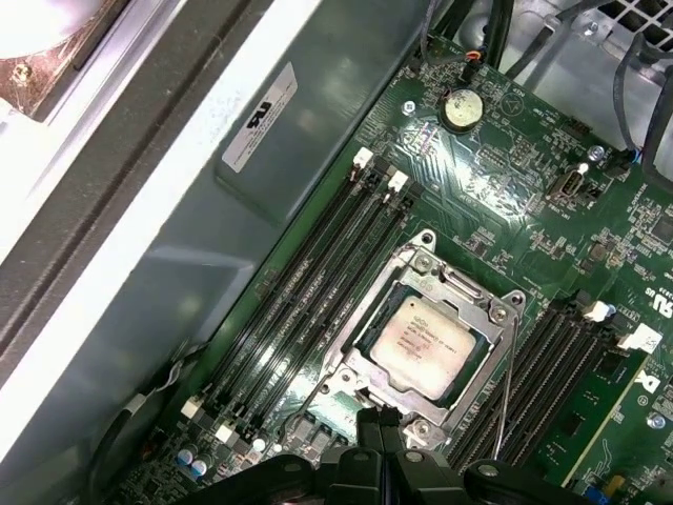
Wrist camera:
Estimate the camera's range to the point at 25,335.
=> 69 mm
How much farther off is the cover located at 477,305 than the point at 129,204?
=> 141 mm
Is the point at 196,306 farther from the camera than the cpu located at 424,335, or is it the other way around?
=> the cpu located at 424,335
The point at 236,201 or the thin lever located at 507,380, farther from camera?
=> the thin lever located at 507,380
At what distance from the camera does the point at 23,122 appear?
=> 245 mm
